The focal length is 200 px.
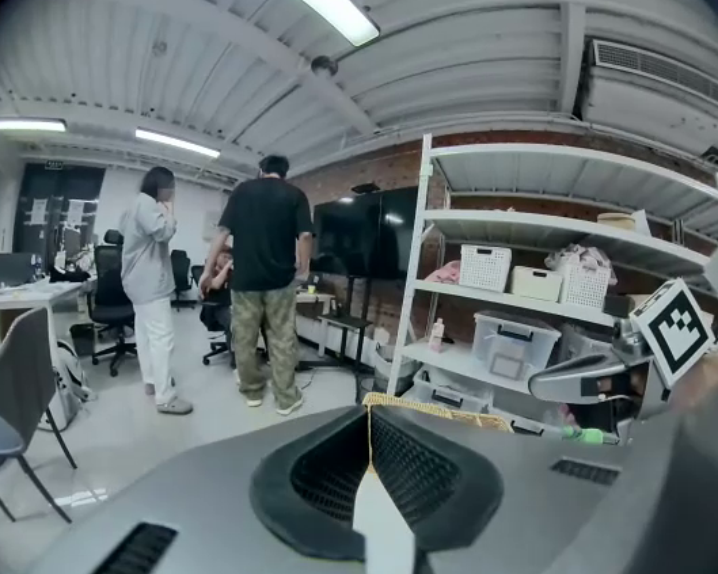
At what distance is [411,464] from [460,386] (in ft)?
4.576

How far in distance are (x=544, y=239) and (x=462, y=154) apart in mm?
712

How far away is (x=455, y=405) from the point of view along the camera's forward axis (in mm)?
927

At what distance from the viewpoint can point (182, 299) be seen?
3.634 metres

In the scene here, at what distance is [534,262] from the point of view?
121.5 cm

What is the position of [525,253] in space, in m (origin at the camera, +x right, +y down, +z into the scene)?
(1.221, -0.280, 1.250)

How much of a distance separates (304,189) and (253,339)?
2.400 metres

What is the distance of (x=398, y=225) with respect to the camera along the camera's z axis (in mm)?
1434

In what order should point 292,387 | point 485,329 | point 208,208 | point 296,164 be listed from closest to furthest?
point 485,329 → point 292,387 → point 296,164 → point 208,208

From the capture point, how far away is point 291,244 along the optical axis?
1.236 meters

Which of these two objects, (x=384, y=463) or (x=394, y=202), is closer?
(x=384, y=463)

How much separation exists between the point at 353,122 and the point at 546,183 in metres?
1.942

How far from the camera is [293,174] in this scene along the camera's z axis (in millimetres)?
2953

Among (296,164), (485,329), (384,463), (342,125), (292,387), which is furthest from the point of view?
(296,164)

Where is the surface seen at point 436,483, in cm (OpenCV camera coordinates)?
(2.8, 7.1, 5.2)

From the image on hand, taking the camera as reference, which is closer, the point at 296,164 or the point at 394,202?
the point at 394,202

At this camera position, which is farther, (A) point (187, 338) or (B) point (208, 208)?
(B) point (208, 208)

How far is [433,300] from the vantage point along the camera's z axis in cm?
166.6

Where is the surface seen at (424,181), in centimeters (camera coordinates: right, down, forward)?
(38.5, -65.1, 115.3)

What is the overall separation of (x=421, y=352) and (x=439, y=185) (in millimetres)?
1476

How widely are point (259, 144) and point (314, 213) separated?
1941 millimetres

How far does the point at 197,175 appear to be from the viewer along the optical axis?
3188 mm

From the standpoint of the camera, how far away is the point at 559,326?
1048 mm
